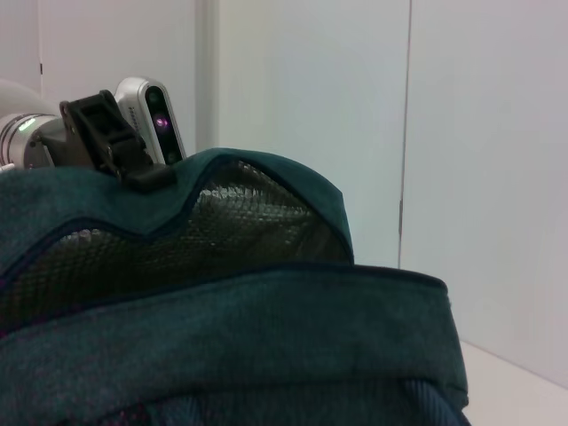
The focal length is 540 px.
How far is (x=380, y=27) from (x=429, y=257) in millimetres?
288

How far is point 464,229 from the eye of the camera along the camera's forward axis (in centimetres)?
58.3

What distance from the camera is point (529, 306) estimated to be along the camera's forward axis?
1.724ft

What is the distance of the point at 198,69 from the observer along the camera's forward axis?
1.23m

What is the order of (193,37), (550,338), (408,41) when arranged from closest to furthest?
(550,338) < (408,41) < (193,37)

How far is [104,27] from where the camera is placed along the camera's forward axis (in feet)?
3.91

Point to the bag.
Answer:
(266, 336)

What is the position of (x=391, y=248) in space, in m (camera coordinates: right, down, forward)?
(0.130, 0.042, 0.687)

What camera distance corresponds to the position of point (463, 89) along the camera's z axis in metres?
0.56

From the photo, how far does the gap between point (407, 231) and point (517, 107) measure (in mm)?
203

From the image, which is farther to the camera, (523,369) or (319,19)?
(319,19)

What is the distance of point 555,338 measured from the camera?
0.51 meters

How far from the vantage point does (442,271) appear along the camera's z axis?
617 millimetres

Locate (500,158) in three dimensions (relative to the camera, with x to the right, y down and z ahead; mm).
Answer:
(208, -56, 536)

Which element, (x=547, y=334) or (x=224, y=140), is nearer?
(x=547, y=334)

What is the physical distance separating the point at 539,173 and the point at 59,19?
42.01 inches

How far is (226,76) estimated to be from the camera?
1.08 m

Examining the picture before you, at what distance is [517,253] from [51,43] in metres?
1.07
